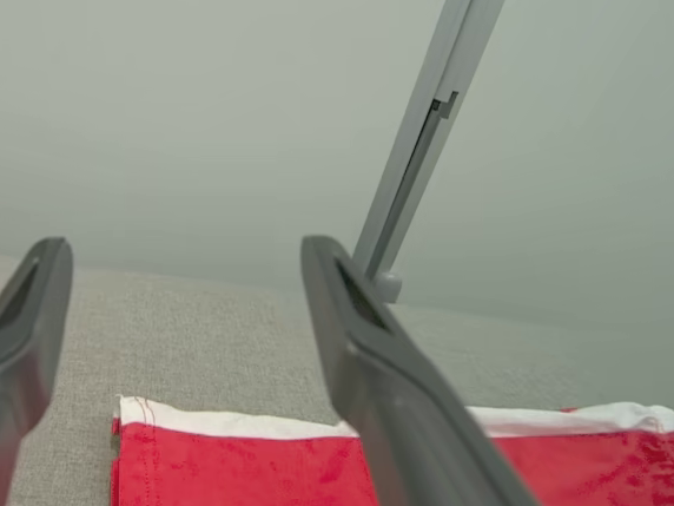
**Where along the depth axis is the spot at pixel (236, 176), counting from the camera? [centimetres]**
About 69.5 centimeters.

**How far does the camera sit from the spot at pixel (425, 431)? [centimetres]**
About 7.2 centimeters.

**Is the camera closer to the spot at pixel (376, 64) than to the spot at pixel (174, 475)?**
No.

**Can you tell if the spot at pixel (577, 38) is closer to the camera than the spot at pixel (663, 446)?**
No.

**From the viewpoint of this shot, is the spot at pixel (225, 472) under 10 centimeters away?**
No.

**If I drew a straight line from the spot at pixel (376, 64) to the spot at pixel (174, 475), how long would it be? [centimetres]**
About 53.2 centimeters.

